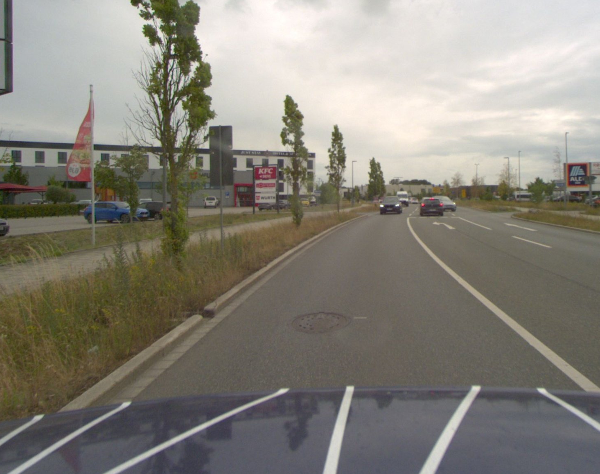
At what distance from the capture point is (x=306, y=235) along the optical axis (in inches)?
591

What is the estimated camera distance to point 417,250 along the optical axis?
35.7 ft

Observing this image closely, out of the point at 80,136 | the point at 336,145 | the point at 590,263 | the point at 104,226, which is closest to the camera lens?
the point at 590,263

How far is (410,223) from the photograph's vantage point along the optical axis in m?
20.8

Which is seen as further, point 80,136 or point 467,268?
point 80,136

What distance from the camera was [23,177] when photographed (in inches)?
2000

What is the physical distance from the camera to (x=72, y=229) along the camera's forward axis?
960 inches

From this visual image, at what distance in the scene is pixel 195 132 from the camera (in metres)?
6.88

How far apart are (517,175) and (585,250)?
178 ft

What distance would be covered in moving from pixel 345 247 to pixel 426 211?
16.7 m

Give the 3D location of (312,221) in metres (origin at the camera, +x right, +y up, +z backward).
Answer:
(0.91, 0.95, -22.63)

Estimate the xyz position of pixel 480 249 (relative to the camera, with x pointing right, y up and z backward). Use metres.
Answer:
(5.37, -0.38, -10.42)

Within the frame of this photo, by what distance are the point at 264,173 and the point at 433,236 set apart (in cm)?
2168

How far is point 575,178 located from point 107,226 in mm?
39603

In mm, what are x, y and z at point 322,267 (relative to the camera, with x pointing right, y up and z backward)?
(617, -719, -9158)

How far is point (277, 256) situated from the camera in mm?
10328

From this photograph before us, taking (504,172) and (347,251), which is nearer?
(347,251)

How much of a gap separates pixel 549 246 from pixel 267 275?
8963mm

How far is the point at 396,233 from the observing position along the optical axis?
52.5ft

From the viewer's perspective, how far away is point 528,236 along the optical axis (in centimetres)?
1352

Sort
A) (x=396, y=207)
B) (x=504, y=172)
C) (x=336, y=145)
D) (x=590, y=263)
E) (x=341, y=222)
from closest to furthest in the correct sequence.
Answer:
(x=590, y=263), (x=341, y=222), (x=336, y=145), (x=396, y=207), (x=504, y=172)

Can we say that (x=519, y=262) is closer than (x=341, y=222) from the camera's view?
Yes

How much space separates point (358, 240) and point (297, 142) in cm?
604
